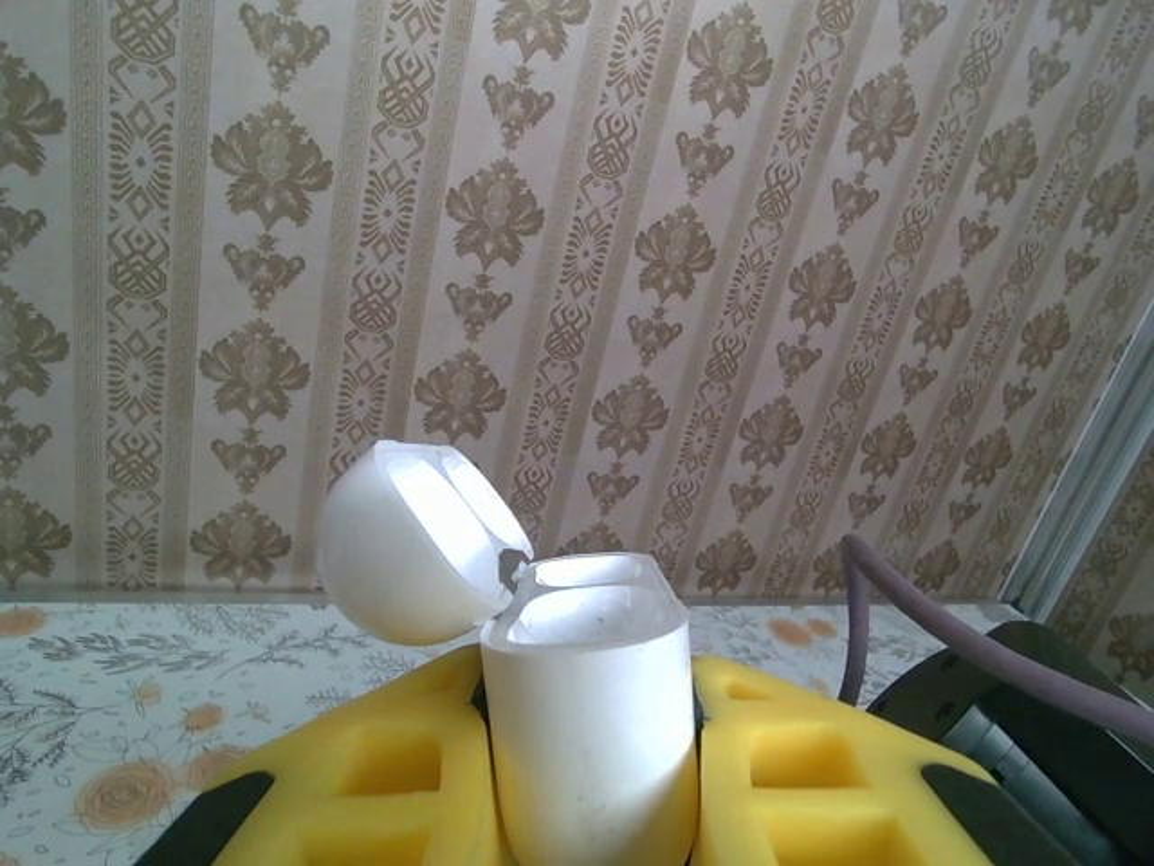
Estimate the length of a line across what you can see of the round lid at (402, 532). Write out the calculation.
True size: about 2.1 cm
Endpoints: (344, 474), (488, 618)
Size in the image = sqrt((488 - 344)^2 + (618 - 474)^2) = 204 px
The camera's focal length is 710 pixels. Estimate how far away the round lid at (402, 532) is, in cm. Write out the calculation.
Depth = focal length * true size / size in the image = 710 * 2.1 / 204 = 7.3 cm
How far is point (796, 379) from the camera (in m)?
0.620
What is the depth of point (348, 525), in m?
0.072
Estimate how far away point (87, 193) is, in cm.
40.5
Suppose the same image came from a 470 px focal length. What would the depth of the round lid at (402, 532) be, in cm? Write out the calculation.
Depth = focal length * true size / size in the image = 470 * 2.1 / 204 = 4.8 cm
